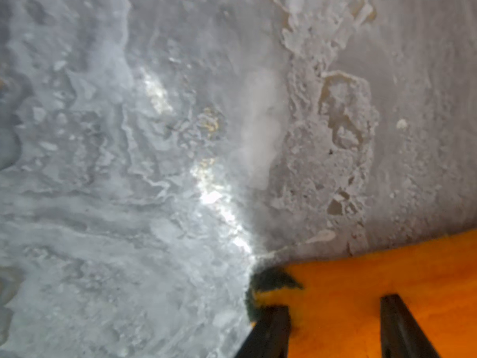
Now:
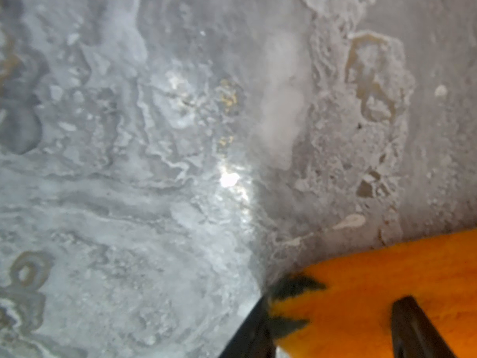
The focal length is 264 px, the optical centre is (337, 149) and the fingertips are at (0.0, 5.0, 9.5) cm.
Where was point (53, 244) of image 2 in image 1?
[26, 259]
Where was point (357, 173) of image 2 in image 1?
[328, 193]
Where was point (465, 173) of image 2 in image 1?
[422, 193]
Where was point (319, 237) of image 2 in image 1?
[293, 251]
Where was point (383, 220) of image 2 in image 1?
[352, 235]
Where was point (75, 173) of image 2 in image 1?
[54, 190]
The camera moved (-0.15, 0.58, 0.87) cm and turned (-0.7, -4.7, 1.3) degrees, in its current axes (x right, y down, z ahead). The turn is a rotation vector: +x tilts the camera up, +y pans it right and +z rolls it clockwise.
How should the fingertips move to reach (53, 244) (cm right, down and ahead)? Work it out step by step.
In image 1: (26, 259)
Lens distortion: small
Corrected for the turn = (26, 259) rotated by (0.7, 4.7, -1.3) degrees = (77, 252)
Shift in x = 77 - 53 = 24 px
Pixels from centre = 77 - 337 = -260 px
Depth = (focal length × move right - pixels from centre × move ahead) / shift = (264 × (-0.15) - (-260) × 0.87) / 24 = (-39.6 - (-226.2)) / 24 = 186.6 / 24 = 7.8 cm
Right of the camera ≈ -8.5 cm
Down from the camera ≈ 2.6 cm
Offset = (right, down, depth) - fingertips = (-8.5, 2.6, 7.8) - (0.0, 5.0, 9.5) = (-8.5, -2.4, -1.7) cm
Is that point where the fingertips would close? no
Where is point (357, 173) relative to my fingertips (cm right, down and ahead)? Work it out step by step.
In image 1: (328, 193)
Lens distortion: small, but non-square pixels can throw off triangulation
Depth ≈ 7.9 cm
Right of the camera = (x - centre x) × depth / focal length = (357 - 337) × 7.9 / 264 = 0.6 cm
Down from the camera = (y - centre y) × depth / focal length = (173 - 149) × 7.9 / 264 = 0.7 cm
Offset = (right, down, depth) - fingertips = (0.6, 0.7, 7.9) - (0.0, 5.0, 9.5) = (0.6, -4.3, -1.6) cm
Is that point where the fingertips would close? no
